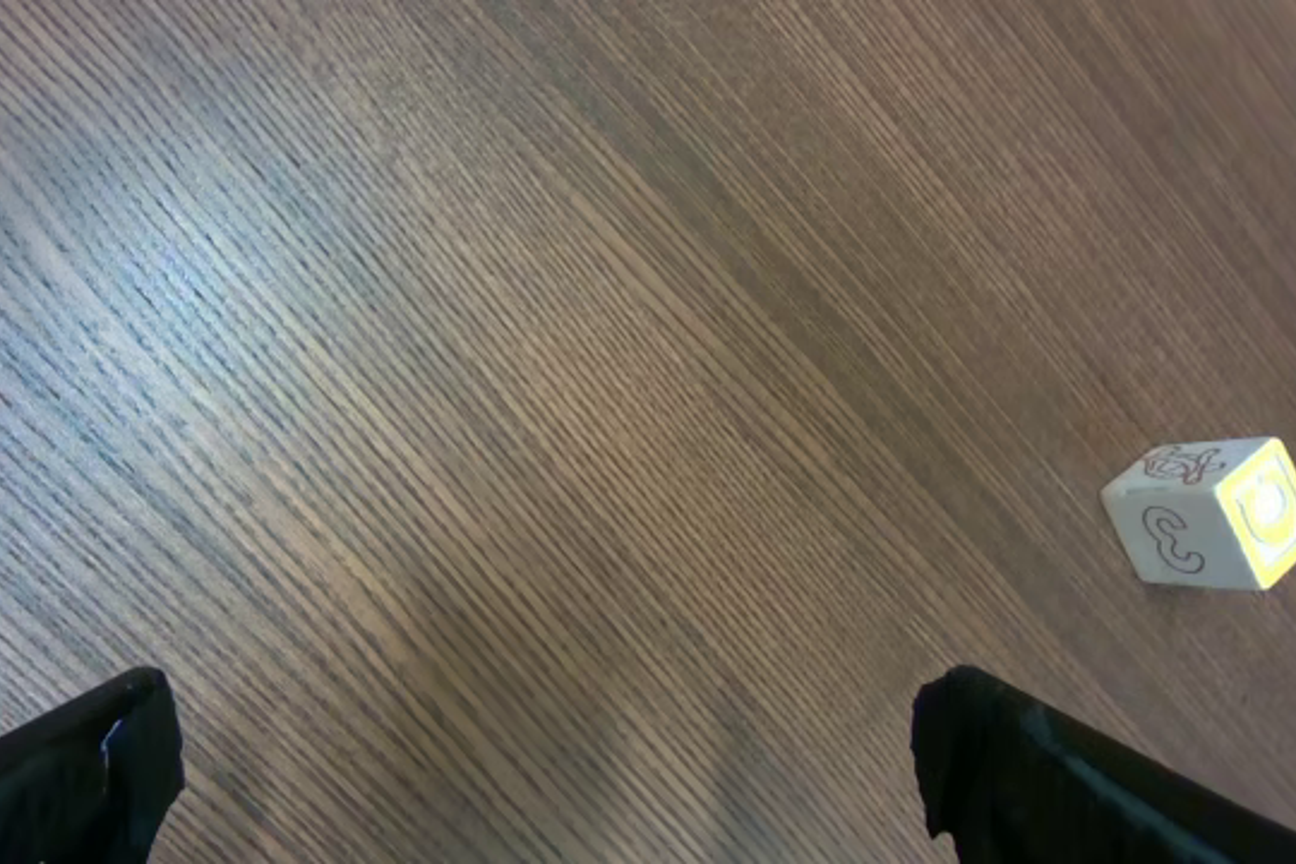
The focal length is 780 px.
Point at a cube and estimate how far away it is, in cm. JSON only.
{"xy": [1218, 526], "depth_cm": 19.5}
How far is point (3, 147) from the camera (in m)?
0.148
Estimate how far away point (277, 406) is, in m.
0.157
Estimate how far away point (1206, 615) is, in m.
0.231
